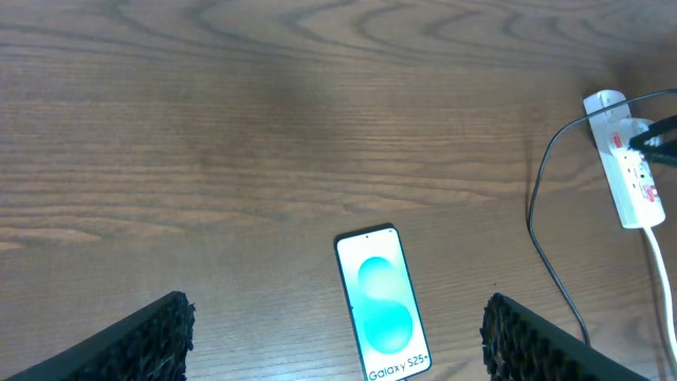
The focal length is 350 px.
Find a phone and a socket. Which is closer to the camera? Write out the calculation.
Phone: pixel (370, 253), depth ≈ 37.8 cm
Socket: pixel (615, 126), depth ≈ 47.8 cm
Depths: 37.8 < 47.8
Closer: phone
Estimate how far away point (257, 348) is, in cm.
33.4
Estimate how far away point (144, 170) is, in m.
0.34
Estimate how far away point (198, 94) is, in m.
0.38
